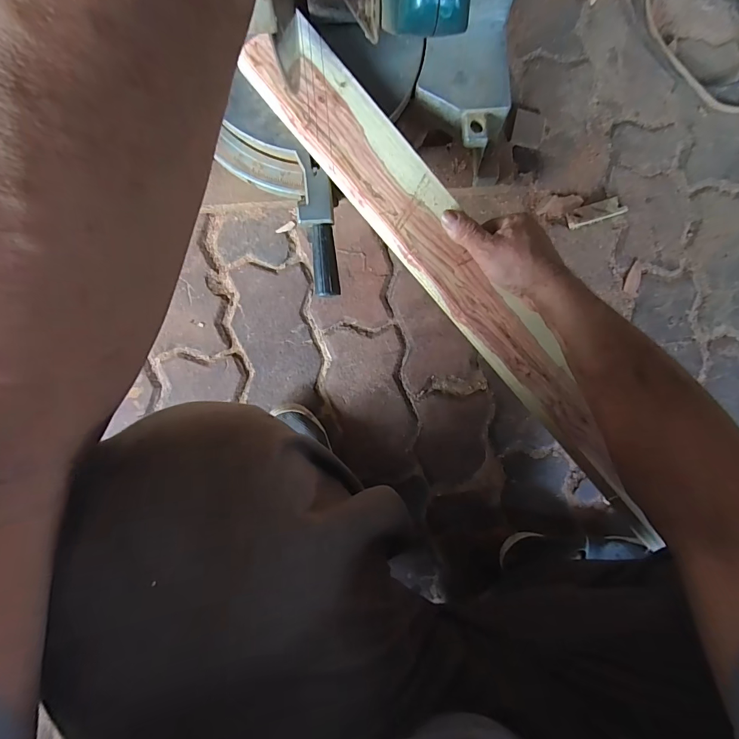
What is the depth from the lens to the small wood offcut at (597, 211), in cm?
56.0
